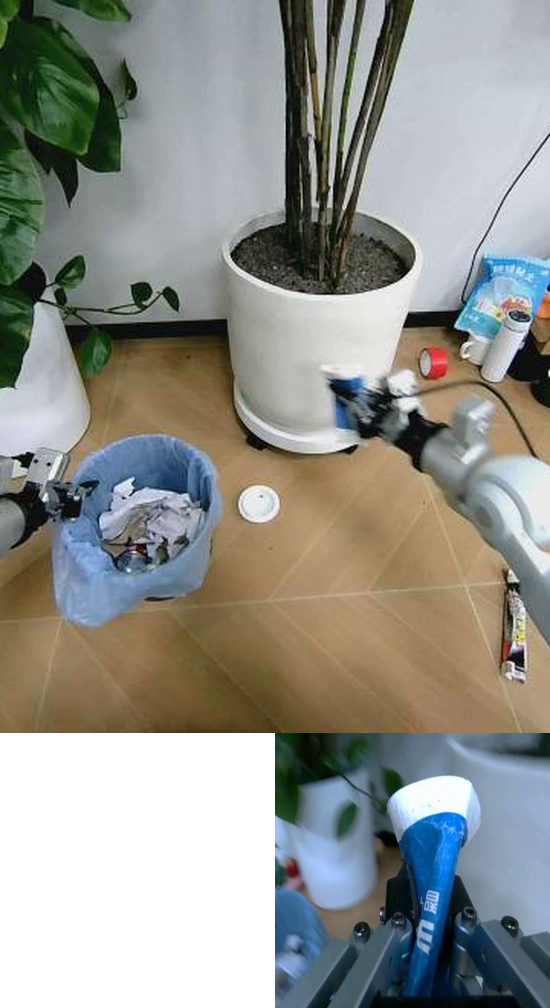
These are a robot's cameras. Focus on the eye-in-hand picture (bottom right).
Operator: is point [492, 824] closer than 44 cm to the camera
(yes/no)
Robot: yes
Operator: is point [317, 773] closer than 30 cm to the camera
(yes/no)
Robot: no
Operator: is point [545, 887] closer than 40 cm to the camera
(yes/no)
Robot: yes
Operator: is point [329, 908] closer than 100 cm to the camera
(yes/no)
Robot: yes
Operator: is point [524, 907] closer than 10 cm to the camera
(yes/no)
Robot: no
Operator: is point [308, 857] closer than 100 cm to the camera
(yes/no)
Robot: yes
